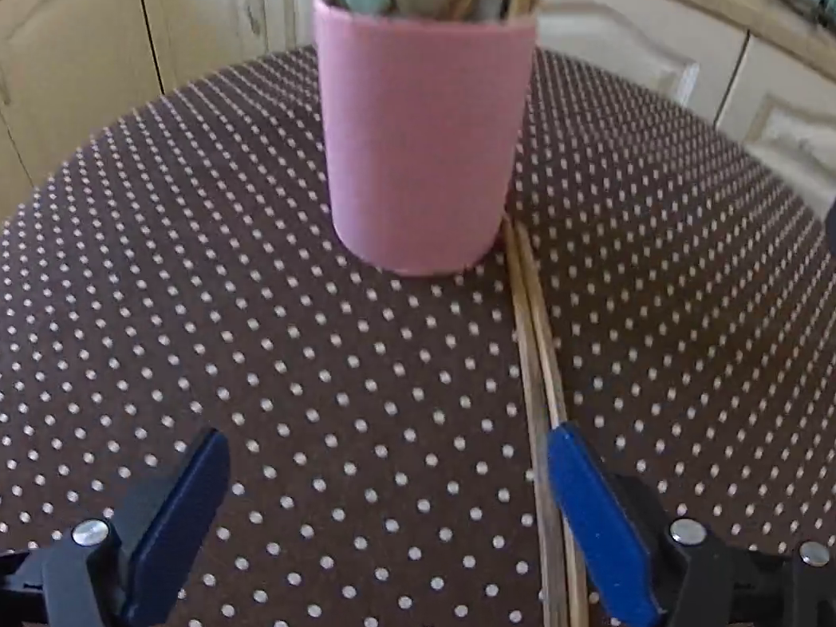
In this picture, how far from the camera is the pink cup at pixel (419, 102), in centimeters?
Approximately 16.0 centimeters.

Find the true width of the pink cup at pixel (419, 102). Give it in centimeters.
I'd say 7.7 centimeters.

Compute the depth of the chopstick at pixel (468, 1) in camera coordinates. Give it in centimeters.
Somewhere near 16.9 centimeters.

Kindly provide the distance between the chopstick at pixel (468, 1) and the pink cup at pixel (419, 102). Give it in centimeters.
approx 5.7 centimeters

